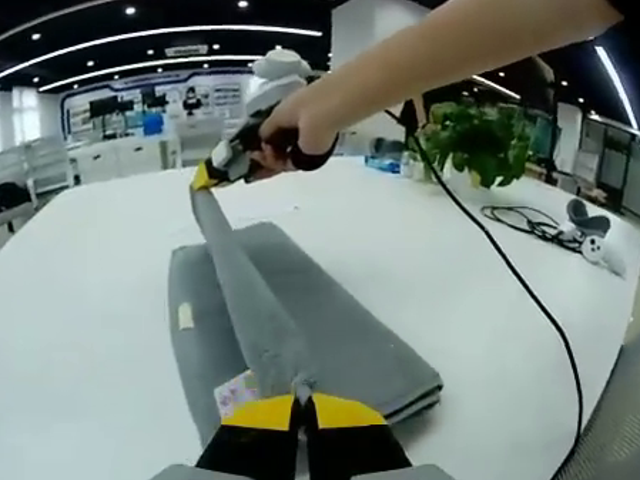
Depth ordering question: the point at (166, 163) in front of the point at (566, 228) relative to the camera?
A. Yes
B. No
B.
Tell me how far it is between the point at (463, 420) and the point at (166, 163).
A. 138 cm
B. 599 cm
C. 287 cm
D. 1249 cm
C.
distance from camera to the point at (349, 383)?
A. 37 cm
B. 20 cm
B.
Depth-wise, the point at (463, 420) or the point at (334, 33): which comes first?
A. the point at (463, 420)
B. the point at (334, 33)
A.
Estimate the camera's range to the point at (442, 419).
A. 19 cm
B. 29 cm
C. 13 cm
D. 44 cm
A.
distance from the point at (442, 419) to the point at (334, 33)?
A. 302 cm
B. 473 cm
B.
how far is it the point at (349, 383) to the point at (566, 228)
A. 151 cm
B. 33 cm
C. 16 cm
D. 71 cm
D.
